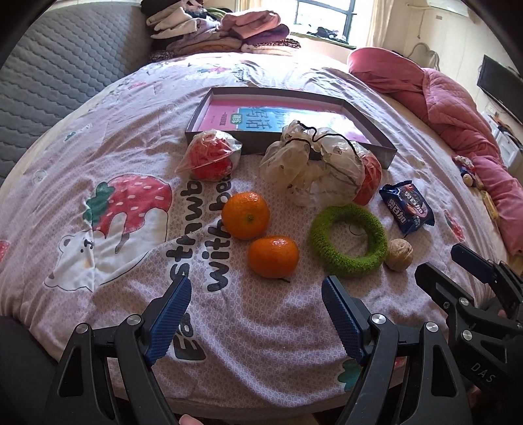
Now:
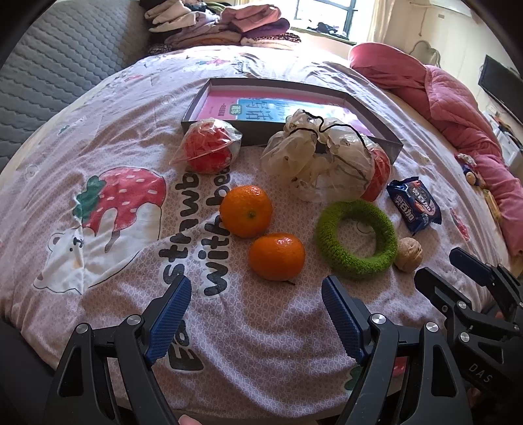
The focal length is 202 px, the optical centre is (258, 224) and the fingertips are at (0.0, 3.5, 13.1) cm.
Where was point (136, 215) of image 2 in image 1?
[144, 219]
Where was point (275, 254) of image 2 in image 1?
[270, 254]
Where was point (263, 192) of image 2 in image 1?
[261, 198]
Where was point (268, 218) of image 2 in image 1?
[265, 222]
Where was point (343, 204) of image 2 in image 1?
[335, 208]
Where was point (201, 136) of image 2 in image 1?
[204, 147]
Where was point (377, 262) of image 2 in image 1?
[366, 262]
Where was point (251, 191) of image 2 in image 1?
[249, 198]
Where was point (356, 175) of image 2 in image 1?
[347, 181]
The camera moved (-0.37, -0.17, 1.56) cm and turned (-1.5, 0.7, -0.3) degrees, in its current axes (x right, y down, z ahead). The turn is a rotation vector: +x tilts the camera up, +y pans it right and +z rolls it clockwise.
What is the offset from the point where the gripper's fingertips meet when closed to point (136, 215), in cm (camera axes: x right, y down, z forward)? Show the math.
In image 1: (144, 219)
Lens distortion: too large to triangulate
Depth by eye ≈ 15.5 cm
Right of the camera ≈ -10.8 cm
Down from the camera ≈ -0.7 cm
From the fingertips = (right, down, depth) − fingertips = (-10.8, -0.7, 15.5) − (0.0, 3.5, 13.1) = (-10.8, -4.2, 2.4) cm
Between the fingers? no
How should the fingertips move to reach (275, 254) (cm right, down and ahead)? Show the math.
In image 1: (270, 254)
Lens distortion: small
With the camera's turn undone = (270, 254) rotated by (1.5, -0.7, 0.3) degrees = (267, 249)
Disparity in x = 267 − 275 = -8 px, too small to triangulate
Depth by eye ≈ 12.7 cm
Right of the camera = (x − centre x) × depth / focal length = (275 − 258) × 12.7 / 202 = 1.1 cm
Down from the camera = (y − centre y) × depth / focal length = (254 − 224) × 12.7 / 202 = 1.9 cm
From the fingertips = (right, down, depth) − fingertips = (1.1, 1.9, 12.7) − (0.0, 3.5, 13.1) = (1.1, -1.6, -0.4) cm
Between the fingers? maybe
